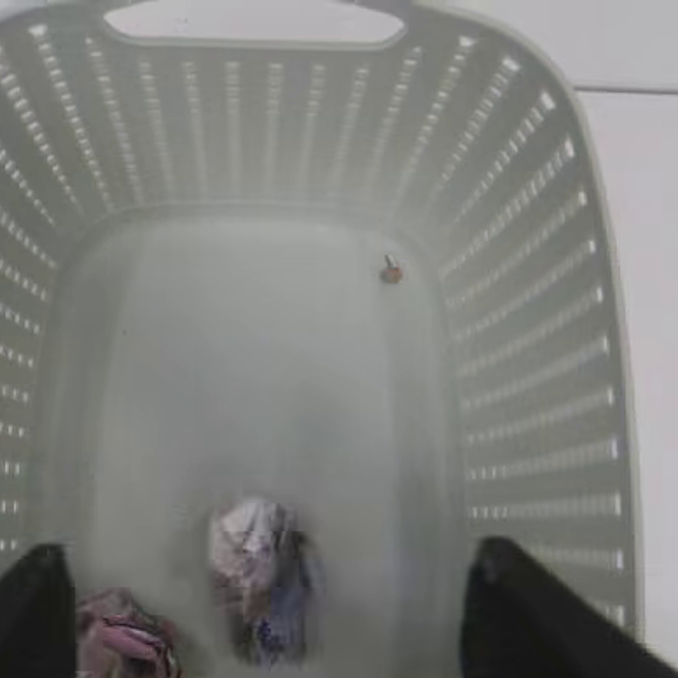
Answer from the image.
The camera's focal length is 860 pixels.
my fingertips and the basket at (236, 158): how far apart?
15.8 centimetres away.

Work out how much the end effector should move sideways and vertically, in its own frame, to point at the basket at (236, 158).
The gripper should go 0.6 centimetres left and 3.0 centimetres up.

